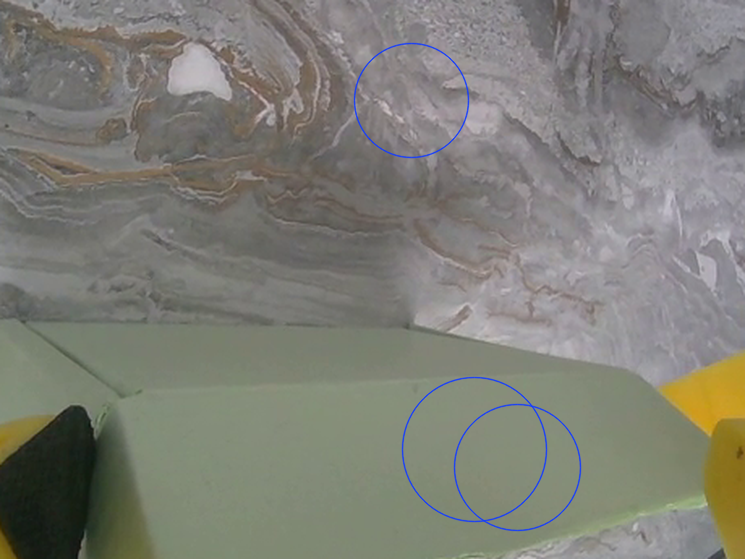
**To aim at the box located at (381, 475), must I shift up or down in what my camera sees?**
Down.

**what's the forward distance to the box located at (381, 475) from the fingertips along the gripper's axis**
About 0.5cm.

